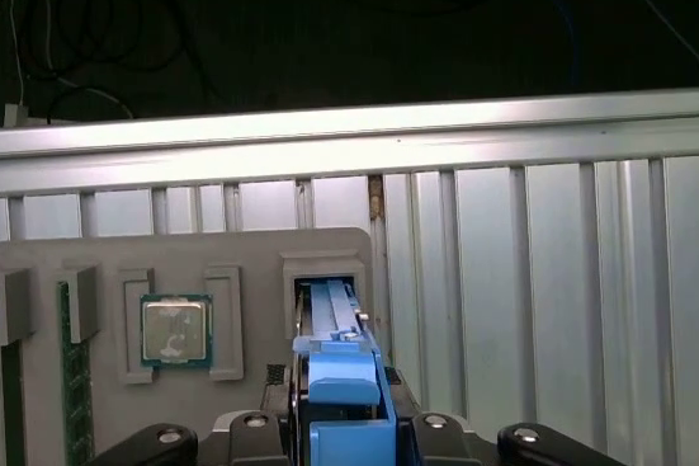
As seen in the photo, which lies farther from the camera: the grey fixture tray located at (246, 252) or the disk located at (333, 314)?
The grey fixture tray.
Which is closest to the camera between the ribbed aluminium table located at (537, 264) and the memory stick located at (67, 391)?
The memory stick.
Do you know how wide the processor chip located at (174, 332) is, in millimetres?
Approx. 36 millimetres.
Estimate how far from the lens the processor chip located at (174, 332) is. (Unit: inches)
Approx. 10.1 inches.
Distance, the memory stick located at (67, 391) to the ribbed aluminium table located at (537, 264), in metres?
Approx. 0.255 metres.
